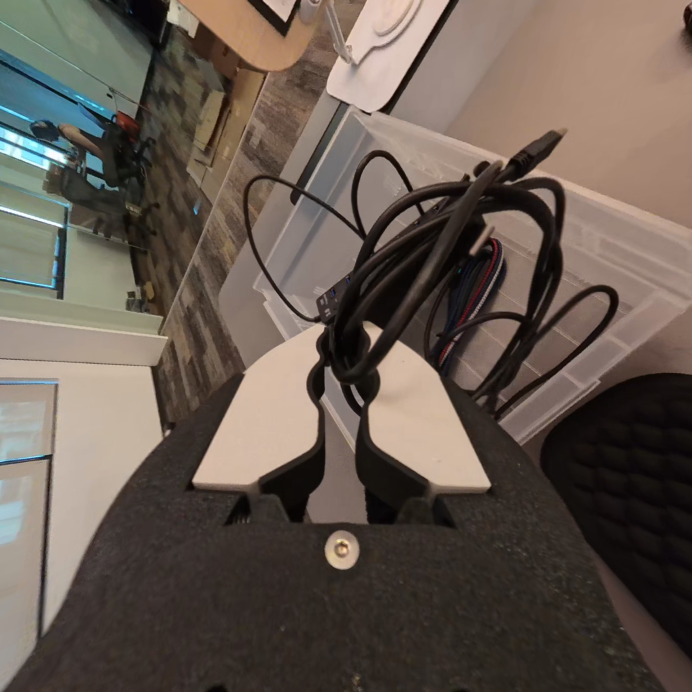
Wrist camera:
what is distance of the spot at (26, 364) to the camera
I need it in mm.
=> About 2412 millimeters
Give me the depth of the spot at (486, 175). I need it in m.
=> About 0.097 meters
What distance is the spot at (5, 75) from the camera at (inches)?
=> About 161.1 inches
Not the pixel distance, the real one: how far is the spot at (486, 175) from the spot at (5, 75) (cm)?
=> About 731.9 centimeters
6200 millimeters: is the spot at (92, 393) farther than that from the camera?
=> No
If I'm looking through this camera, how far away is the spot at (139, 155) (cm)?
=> About 439.0 centimeters
